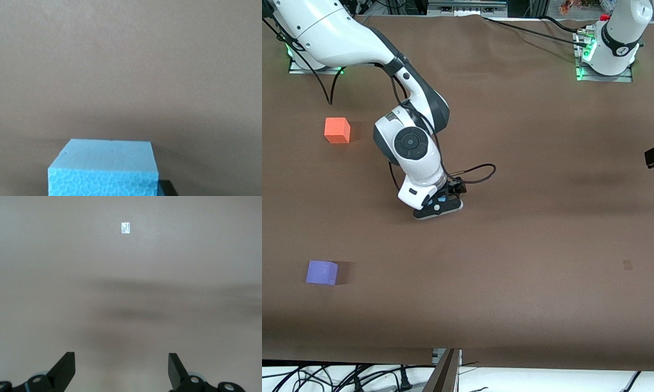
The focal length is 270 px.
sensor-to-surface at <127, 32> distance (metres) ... 0.194
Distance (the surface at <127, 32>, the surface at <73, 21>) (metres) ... 0.041
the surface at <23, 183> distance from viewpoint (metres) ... 0.205
